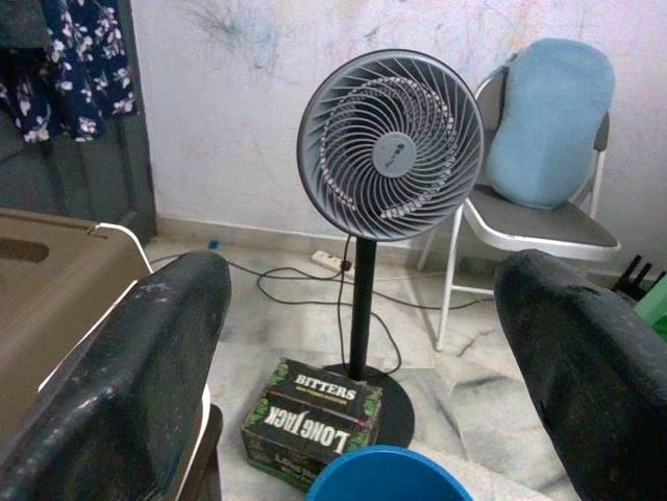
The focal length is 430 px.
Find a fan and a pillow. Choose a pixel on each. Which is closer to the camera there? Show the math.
Fan: pixel (390, 148), depth ≈ 56.3 cm
Pillow: pixel (559, 89), depth ≈ 110.0 cm
Compare the depths: 56.3 < 110.0
Answer: fan
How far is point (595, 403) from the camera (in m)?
0.07
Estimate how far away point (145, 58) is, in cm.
116.3
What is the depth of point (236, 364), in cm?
103.7
